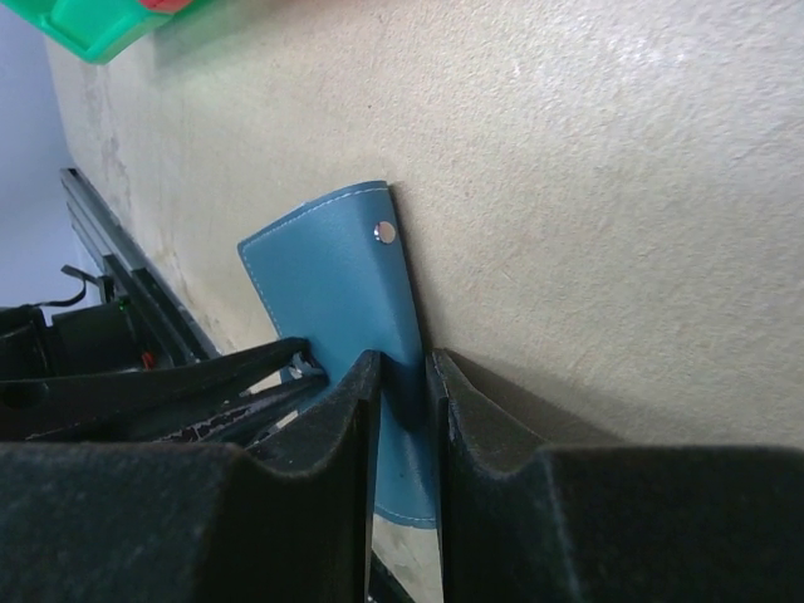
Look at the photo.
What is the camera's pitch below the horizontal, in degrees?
37
